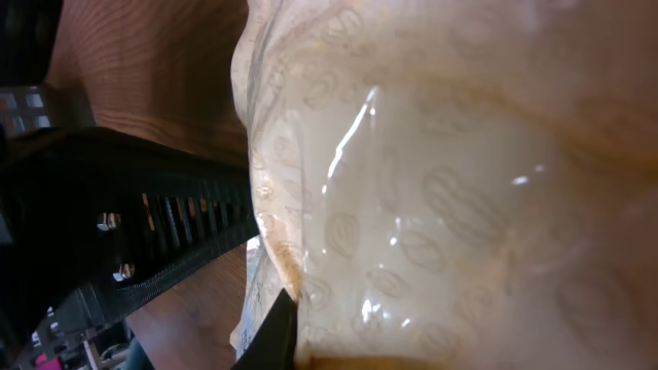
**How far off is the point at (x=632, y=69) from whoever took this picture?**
6.2 centimetres

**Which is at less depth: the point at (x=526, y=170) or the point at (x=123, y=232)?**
the point at (x=526, y=170)

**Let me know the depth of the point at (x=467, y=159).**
7.0 centimetres

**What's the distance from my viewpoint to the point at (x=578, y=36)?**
6.5 centimetres

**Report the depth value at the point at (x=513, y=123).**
6.8 centimetres

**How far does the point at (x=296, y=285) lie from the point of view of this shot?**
8.9 centimetres

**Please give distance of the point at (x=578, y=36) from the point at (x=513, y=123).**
2.1 centimetres

